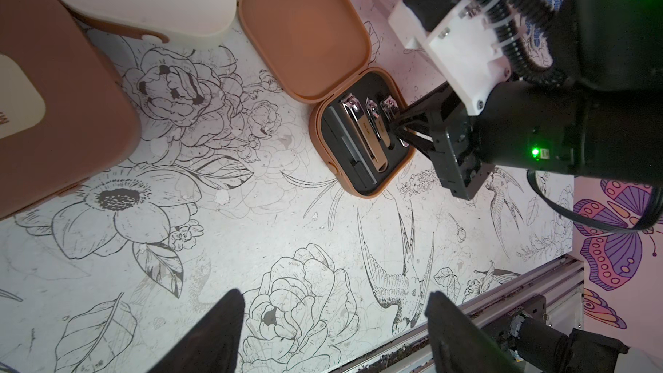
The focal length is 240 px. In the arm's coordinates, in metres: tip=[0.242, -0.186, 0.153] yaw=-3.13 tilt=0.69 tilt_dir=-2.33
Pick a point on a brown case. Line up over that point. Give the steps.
Brown case: at (302, 23)
Spot straight below the gripper: (258, 228)
Gap right in the image ≈ 0.039 m
Gap up in the image ≈ 0.179 m
Image right, in the arm's axes = (cos(yaw), sin(yaw)) = (cos(-3.13), sin(-3.13)) = (-1.000, -0.012)
Image up, in the arm's axes = (-sin(yaw), cos(yaw)) = (0.012, -1.000)
Move = gap right × image right + gap up × image up = 0.039 × (-1.000, -0.012) + 0.179 × (0.012, -1.000) = (-0.037, -0.179) m
Goal = tip + move = (0.242, -0.186) + (-0.037, -0.179) = (0.205, -0.365) m
Length of the move = √((-0.037)² + (-0.179)²) = 0.183 m
Lined up before the move (within 0.02 m)? 0.183 ≥ 0.02, so no
